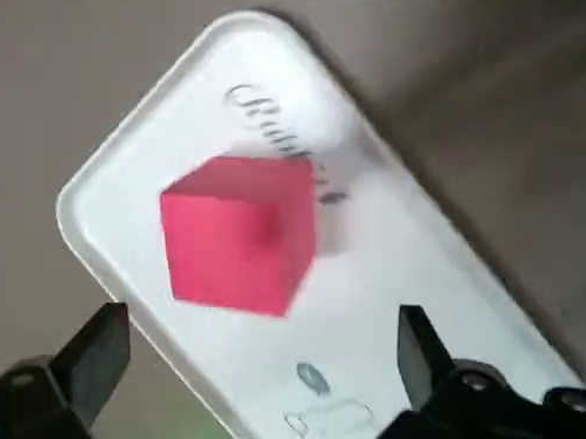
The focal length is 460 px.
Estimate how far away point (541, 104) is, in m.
0.206
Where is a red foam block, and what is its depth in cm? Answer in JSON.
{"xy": [237, 215], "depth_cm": 20.4}
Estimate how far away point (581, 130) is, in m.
0.204
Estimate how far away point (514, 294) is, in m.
0.239
